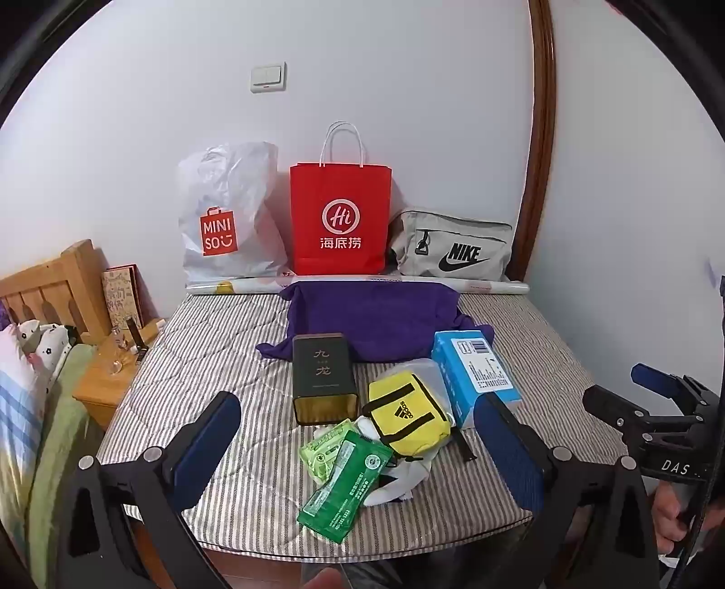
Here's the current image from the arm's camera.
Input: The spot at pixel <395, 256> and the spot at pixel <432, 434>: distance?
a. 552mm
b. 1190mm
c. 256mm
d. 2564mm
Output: a.
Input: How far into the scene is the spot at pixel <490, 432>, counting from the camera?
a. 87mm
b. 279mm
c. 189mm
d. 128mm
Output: a.
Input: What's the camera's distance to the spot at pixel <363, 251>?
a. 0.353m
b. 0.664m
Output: b.
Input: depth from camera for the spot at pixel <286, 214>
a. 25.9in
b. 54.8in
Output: a.
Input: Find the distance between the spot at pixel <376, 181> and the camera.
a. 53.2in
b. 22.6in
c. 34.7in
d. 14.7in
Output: b.
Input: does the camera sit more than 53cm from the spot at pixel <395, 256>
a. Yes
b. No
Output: a.
